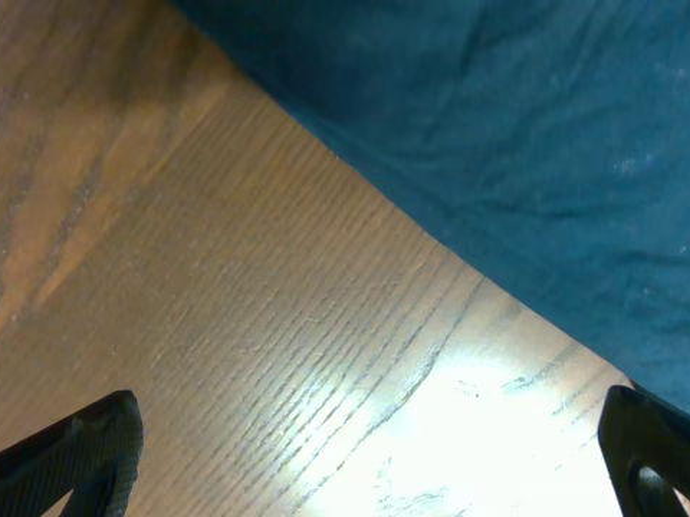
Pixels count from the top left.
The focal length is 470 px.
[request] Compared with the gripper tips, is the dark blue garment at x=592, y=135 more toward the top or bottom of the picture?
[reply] Top
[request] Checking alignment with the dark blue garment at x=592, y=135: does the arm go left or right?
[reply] Right
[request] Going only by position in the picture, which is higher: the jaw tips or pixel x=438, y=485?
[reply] The jaw tips
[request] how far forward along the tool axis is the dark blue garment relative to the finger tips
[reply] 14.3 centimeters
